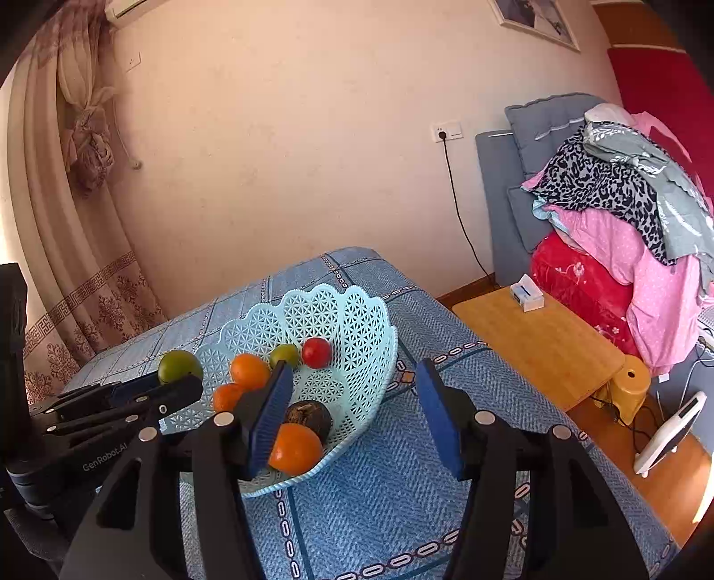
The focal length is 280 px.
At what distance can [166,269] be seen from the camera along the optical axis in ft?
3.384

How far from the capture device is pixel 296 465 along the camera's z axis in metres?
0.131

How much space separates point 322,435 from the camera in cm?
17.4

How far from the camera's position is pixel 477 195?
50.07 inches

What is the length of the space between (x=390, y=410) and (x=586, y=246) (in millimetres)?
1123

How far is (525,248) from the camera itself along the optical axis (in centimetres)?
116.7

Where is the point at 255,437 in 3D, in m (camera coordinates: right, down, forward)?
(-0.030, 0.043, 0.071)

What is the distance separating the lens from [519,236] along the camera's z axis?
3.864ft

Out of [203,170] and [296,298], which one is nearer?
[296,298]

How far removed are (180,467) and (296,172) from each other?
3.741ft

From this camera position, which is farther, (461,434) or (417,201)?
(417,201)

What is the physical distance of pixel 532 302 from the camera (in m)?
0.832

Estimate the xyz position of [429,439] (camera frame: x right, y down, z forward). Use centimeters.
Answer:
(5.1, 9.8, 16.3)

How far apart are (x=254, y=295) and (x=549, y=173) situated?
1307mm

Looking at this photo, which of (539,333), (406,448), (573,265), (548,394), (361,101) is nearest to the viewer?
(406,448)

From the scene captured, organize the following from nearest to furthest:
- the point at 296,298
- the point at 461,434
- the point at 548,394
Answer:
the point at 461,434
the point at 296,298
the point at 548,394

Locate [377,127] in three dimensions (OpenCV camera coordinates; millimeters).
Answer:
(100, -726, 1037)

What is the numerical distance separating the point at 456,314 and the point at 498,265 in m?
0.660

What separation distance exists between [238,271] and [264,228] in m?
0.222

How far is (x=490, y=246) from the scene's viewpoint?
141.7cm

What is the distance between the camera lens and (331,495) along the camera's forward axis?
0.143 metres

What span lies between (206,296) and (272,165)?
653 millimetres

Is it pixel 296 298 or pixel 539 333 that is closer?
pixel 296 298
